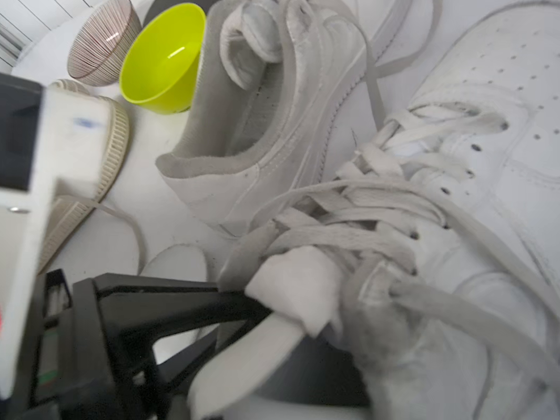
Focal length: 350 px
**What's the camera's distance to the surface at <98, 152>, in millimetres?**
Approximately 99 millimetres

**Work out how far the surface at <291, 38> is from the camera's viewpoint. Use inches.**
Approximately 8.1 inches

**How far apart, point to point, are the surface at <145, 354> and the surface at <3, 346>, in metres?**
Approximately 0.049 metres

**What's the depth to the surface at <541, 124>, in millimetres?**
Approximately 167 millimetres

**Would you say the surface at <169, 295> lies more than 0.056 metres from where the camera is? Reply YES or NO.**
YES

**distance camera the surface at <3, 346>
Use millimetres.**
Approximately 87 millimetres

